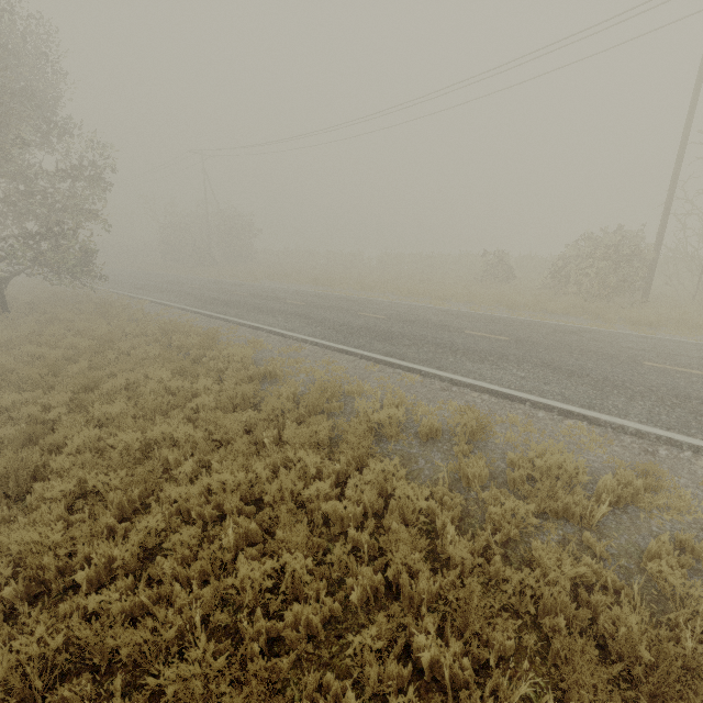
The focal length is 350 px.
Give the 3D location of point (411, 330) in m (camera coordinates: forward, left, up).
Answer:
(12.88, -2.19, 0.78)

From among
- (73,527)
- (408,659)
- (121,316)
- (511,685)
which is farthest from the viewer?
(121,316)

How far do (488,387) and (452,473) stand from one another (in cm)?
333

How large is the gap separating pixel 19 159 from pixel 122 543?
1935 centimetres

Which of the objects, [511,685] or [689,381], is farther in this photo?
[689,381]

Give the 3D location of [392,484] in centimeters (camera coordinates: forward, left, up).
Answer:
(554, -65, -210)

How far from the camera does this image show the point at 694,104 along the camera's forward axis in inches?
555

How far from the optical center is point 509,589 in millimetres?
3771

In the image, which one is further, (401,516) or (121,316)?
(121,316)

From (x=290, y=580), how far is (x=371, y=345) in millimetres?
8119

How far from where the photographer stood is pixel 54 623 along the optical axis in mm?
3654

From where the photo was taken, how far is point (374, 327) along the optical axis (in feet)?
43.7

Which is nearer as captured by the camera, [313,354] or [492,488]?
[492,488]

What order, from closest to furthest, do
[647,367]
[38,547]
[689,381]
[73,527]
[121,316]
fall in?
[38,547]
[73,527]
[689,381]
[647,367]
[121,316]

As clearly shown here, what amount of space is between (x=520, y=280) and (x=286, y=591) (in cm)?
2356

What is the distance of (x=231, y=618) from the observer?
3.91 metres

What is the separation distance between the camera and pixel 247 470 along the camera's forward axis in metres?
5.70

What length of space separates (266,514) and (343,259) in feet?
112

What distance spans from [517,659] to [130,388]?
969 centimetres

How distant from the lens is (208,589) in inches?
153

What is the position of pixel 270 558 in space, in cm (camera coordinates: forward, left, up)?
(420, 96, -247)

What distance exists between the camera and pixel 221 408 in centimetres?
800

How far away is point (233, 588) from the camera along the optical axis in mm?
3932
